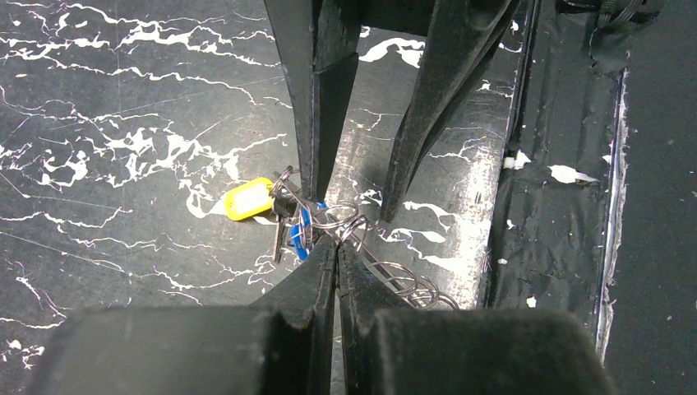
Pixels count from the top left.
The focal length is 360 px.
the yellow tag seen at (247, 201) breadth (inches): 0.9
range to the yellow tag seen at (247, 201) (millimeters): 249
